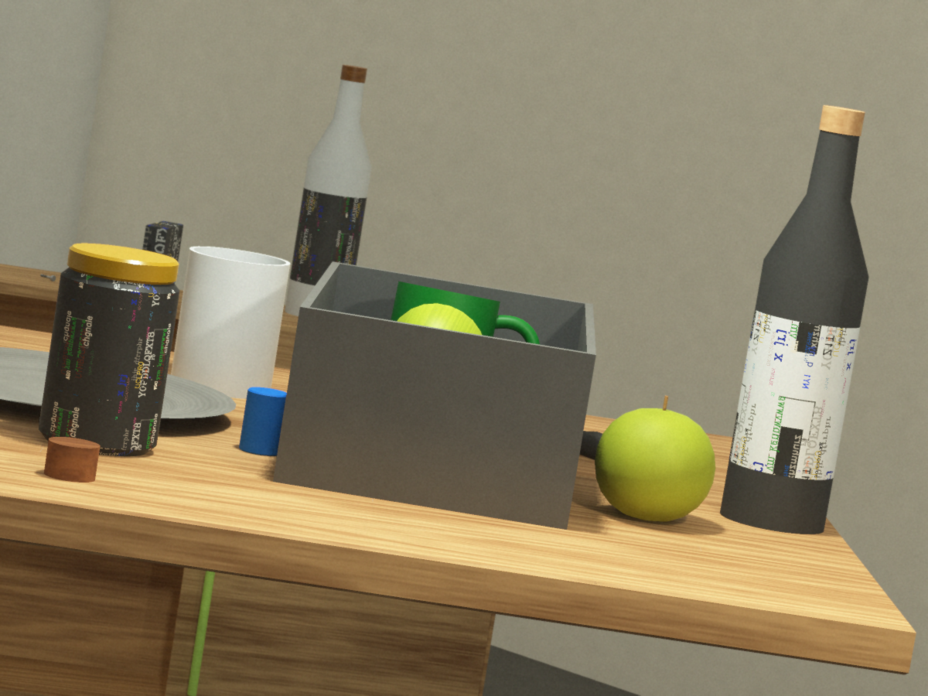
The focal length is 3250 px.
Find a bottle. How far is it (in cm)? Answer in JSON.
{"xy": [802, 349], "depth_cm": 228.7}
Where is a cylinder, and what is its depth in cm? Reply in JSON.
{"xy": [71, 459], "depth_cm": 206.8}
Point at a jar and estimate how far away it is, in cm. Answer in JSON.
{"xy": [110, 348], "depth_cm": 216.3}
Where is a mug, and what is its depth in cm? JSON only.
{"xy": [230, 319], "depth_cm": 249.8}
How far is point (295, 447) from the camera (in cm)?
217.8
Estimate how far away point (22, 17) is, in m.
6.005
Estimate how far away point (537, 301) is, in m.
2.456
